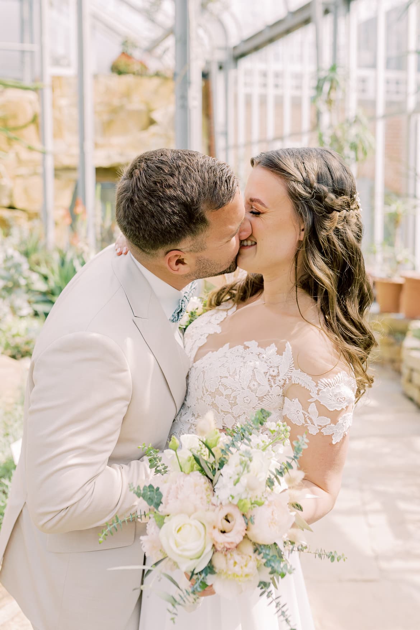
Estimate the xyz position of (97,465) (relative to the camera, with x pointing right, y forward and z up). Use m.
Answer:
(-0.27, 1.36, -0.36)

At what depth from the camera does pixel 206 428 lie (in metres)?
1.28

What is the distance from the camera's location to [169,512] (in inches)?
46.3

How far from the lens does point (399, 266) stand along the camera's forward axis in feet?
23.4

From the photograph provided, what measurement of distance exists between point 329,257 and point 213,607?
1.11 metres

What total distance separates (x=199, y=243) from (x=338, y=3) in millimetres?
7226

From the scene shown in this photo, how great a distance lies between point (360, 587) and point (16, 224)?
11224 mm

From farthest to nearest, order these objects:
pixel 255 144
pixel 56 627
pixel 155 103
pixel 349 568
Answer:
pixel 155 103 > pixel 255 144 > pixel 349 568 > pixel 56 627

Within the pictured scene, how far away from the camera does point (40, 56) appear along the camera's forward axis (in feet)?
35.5

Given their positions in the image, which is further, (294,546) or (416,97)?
(416,97)

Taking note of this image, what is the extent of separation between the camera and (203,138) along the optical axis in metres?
13.4

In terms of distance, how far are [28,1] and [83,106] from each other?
4669 millimetres

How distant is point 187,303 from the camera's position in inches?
72.3

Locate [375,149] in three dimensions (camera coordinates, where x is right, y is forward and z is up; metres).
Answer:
(2.05, 7.12, 2.06)

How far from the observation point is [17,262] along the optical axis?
6.43m

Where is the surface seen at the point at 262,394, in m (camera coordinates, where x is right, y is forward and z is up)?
(0.16, 1.80, -0.25)

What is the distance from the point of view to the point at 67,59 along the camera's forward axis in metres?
13.0

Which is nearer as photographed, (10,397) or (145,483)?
(145,483)

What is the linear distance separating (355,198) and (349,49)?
6.32 metres

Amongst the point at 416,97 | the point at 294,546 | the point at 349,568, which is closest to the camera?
the point at 294,546

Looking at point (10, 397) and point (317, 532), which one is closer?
point (317, 532)

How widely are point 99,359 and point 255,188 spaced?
82 centimetres

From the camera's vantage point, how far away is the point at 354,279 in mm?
1957
